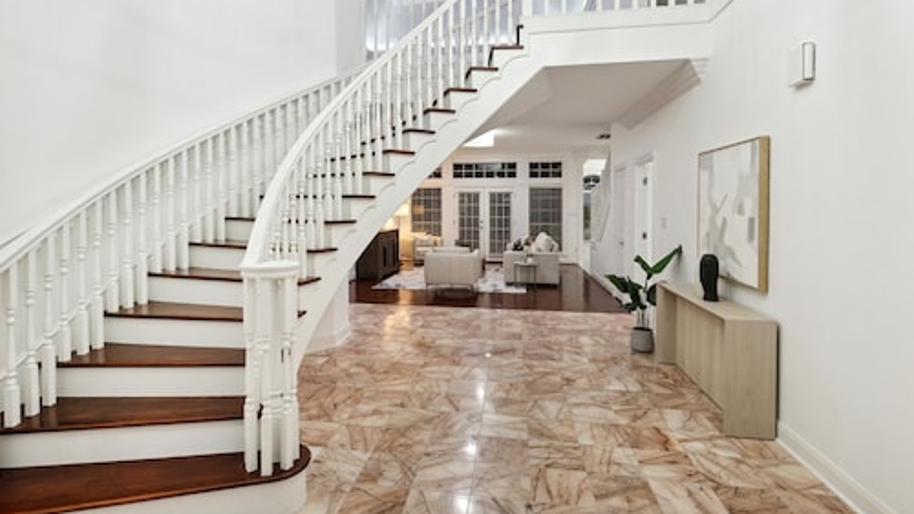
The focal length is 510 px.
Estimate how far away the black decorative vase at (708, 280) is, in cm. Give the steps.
Edge pixels: (709, 253), (709, 301)
True size ≈ 34.2 cm
Apparent size = 301 − 253 = 48 px
Distance = focal length × true size ÷ apparent size = 510 × 34.2 ÷ 48 = 363.4 cm
